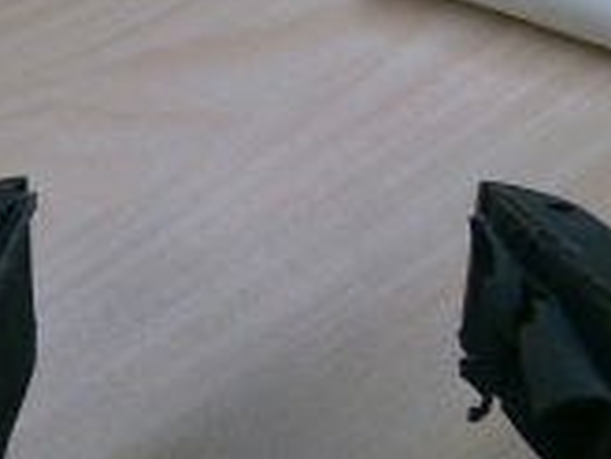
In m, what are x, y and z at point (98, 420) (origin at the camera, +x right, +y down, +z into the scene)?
(-0.035, 0.032, 0.132)

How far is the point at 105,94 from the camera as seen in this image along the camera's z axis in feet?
0.537

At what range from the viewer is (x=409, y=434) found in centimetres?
13.5

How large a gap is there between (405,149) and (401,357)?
42 millimetres

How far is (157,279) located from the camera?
145 millimetres

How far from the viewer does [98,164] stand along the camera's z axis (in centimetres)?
15.6

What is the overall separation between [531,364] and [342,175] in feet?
0.253

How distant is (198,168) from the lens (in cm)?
15.6

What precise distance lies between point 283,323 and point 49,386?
4.2cm

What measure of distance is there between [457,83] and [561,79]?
21mm

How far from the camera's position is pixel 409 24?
176 millimetres

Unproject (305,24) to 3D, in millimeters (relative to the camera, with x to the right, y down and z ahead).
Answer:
(-1, -45, 175)

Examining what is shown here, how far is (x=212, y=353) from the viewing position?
5.46 inches

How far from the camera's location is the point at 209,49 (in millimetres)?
171

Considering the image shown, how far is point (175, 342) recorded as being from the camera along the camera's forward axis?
0.457 feet

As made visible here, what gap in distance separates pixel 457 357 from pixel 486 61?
6.5 centimetres

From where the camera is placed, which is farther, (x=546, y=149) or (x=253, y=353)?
(x=546, y=149)

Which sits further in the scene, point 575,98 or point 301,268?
point 575,98

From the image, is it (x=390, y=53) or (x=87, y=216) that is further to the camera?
(x=390, y=53)

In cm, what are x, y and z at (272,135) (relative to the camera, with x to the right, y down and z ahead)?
(-0.7, -1.9, 16.1)
